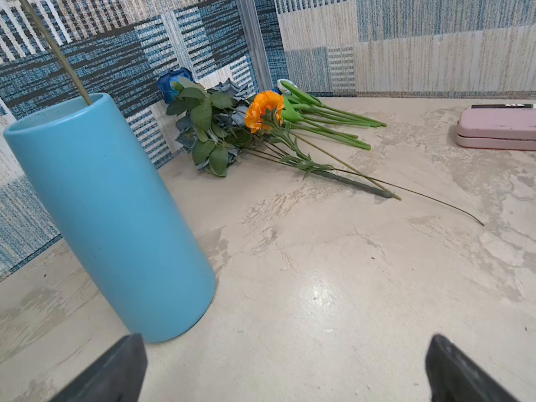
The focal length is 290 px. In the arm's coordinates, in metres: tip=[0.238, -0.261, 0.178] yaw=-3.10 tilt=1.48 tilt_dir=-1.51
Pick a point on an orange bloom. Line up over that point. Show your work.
Orange bloom: pixel (264, 109)
Where the gripper would land: below the picture
Gap right in the picture ≈ -0.038 m
Gap up in the picture ≈ 0.427 m
Picture right, in the arm's axes = (cos(yaw), sin(yaw)) = (cos(-3.10), sin(-3.10)) = (-0.999, -0.042)
Picture up, in the arm's axes = (-sin(yaw), cos(yaw)) = (0.042, -0.999)
Move = gap right × picture right + gap up × picture up = -0.038 × (-0.999, -0.042) + 0.427 × (0.042, -0.999) = (0.056, -0.425) m
Goal = tip + move = (0.238, -0.261) + (0.056, -0.425) = (0.294, -0.686) m
Distance to move = √(0.056² + (-0.425)²) = 0.429 m
Lined up to begin with (within 0.02 m)? 0.429 ≥ 0.02, so no
